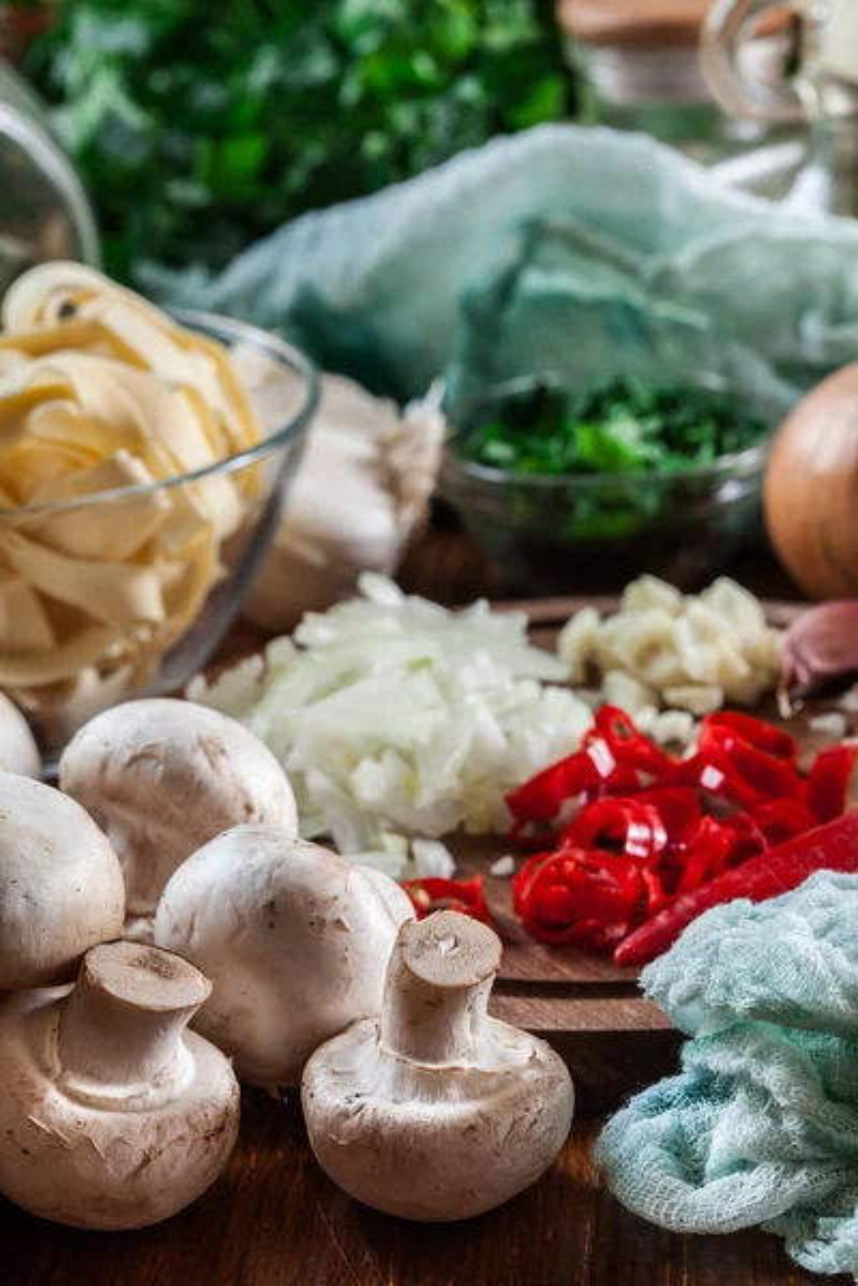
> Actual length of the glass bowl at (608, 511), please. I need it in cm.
around 8.5 centimeters
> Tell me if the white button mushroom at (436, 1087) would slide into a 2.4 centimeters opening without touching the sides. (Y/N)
N
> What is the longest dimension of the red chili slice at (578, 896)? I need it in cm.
My estimate is 2.7 centimeters.
